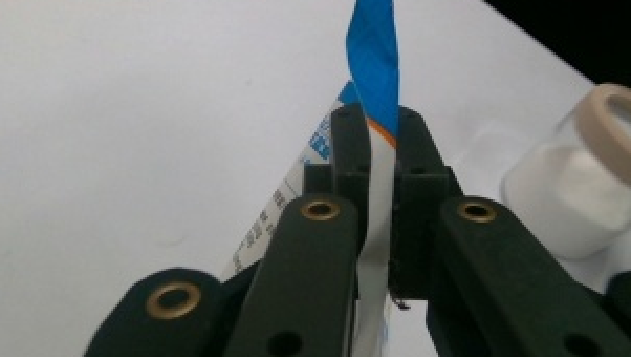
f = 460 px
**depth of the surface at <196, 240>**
About 0.225m.

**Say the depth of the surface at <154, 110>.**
About 0.265m.

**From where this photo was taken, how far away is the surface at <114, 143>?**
0.243m.

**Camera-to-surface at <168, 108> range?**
0.269m.

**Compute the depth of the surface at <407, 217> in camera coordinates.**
0.088m or so.

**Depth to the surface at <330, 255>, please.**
I'd say 0.068m.

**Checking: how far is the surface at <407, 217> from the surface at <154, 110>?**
Close to 0.214m.

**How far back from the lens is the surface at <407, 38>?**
Its depth is about 0.408m.

